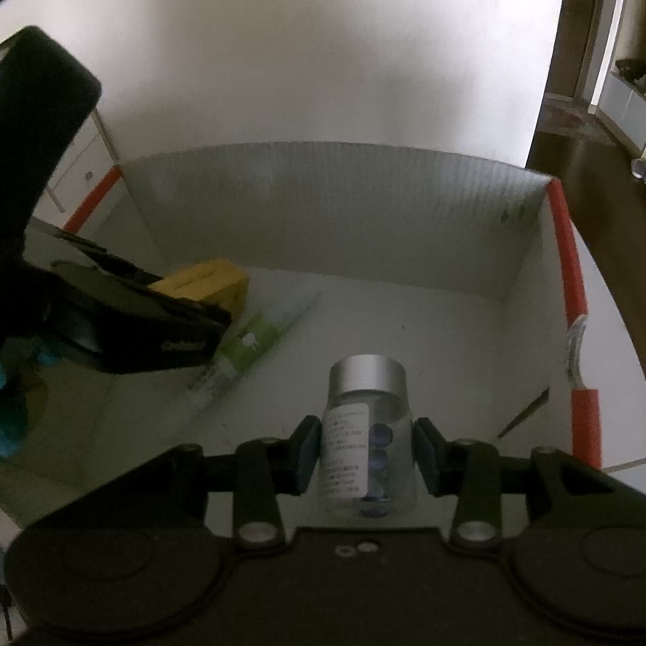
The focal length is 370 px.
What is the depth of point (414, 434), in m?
0.14
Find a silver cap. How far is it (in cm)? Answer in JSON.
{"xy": [356, 373], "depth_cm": 15.3}
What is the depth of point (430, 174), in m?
0.18
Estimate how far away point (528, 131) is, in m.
0.88
